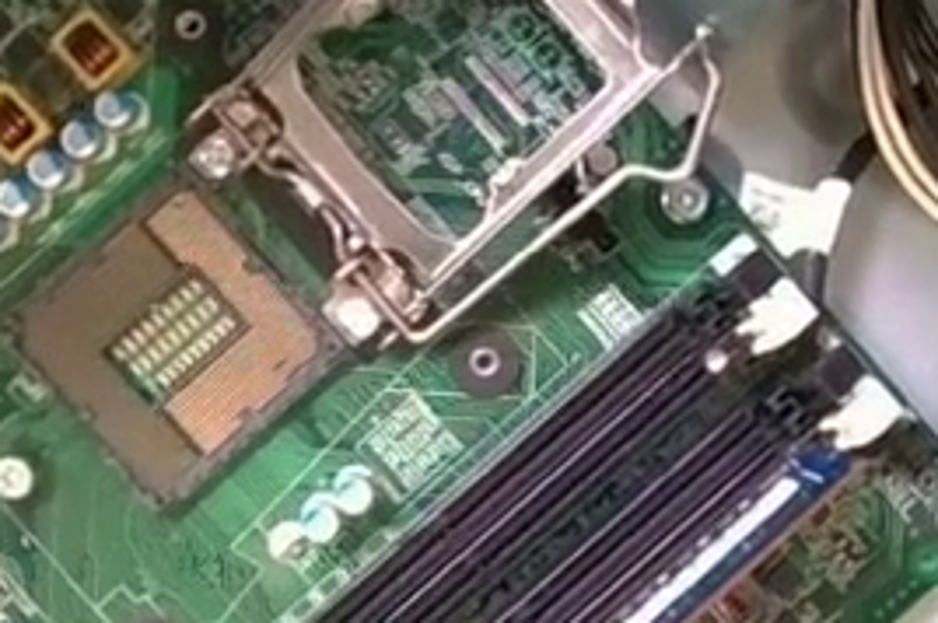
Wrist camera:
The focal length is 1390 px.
When the ram is spotted after the processor socket during a straight side-to-side glance across the photo, toward which side, left or right, is the glance moving?
right

A scanner reads this picture one horizontal line at a time, beginning with the top line. Which of the ram or the processor socket does it reach first?
the processor socket

Sweeping a sheet leftward across the whole view, which ends up covered last: the ram or the processor socket?
the processor socket

Rejecting the object shown lower in the frame, which of the processor socket or the ram would be chosen?
the processor socket

